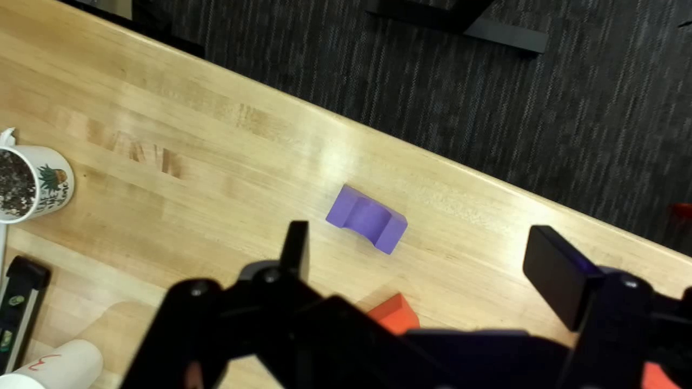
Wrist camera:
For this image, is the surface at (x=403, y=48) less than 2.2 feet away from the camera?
No.
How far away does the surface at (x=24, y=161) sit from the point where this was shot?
That's 1.3 feet.
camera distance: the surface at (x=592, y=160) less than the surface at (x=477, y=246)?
No.
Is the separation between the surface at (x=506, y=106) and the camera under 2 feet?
No.
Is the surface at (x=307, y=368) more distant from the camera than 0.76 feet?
No.
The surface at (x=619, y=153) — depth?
Looks like 4.3 feet.
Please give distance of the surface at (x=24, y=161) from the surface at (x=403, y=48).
Around 3.7 feet.
